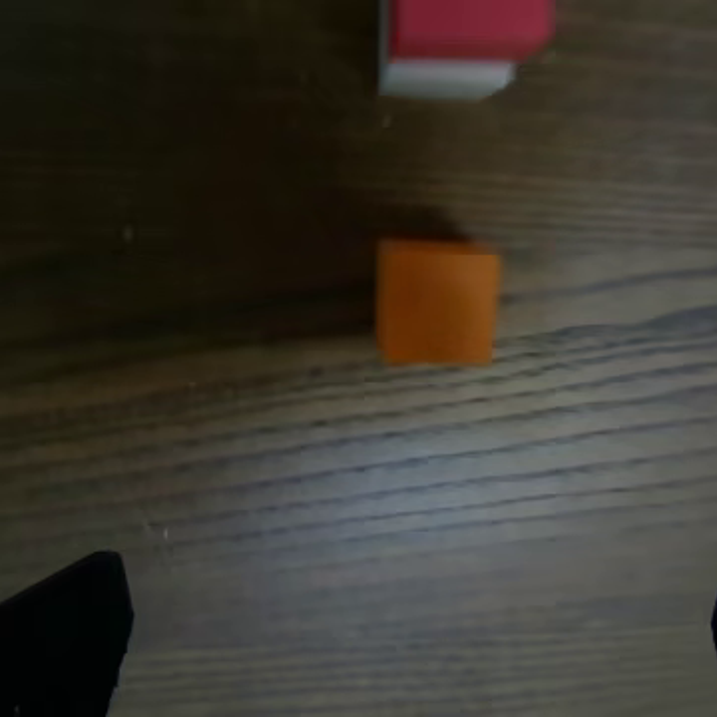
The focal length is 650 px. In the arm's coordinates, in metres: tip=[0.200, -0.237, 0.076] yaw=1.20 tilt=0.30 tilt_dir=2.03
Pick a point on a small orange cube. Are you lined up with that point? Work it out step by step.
Small orange cube: at (439, 305)
Spot straight below the gripper: (371, 417)
Gap right in the picture ≈ 0.013 m
Gap up in the picture ≈ 0.035 m
Picture right, in the arm's axes = (cos(yaw), sin(yaw)) = (cos(1.20), sin(1.20)) = (0.362, 0.932)
Picture up, in the arm's axes = (-sin(yaw), cos(yaw)) = (-0.932, 0.362)
Move = gap right · picture right + gap up · picture up = 0.013 · (0.362, 0.932) + 0.035 · (-0.932, 0.362) = (-0.028, 0.025) m
New position = tip + move = (0.200, -0.237) + (-0.028, 0.025) = (0.172, -0.212) m
Distance to move = √((-0.028)² + 0.025²) = 0.038 m
Lined up (within 0.02 m)? 0.038 ≥ 0.02, so no
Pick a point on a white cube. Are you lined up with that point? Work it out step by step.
White cube: at (445, 82)
Spot straight below the gripper: (371, 417)
Gap right in the picture ≈ 0.015 m
Gap up in the picture ≈ 0.083 m
Picture right, in the arm's axes = (cos(yaw), sin(yaw)) = (cos(1.20), sin(1.20)) = (0.362, 0.932)
Picture up, in the arm's axes = (-sin(yaw), cos(yaw)) = (-0.932, 0.362)
Move = gap right · picture right + gap up · picture up = 0.015 · (0.362, 0.932) + 0.083 · (-0.932, 0.362) = (-0.072, 0.044) m
New position = tip + move = (0.200, -0.237) + (-0.072, 0.044) = (0.128, -0.193) m
Distance to move = √((-0.072)² + 0.044²) = 0.084 m
Lined up (within 0.02 m)? 0.084 ≥ 0.02, so no
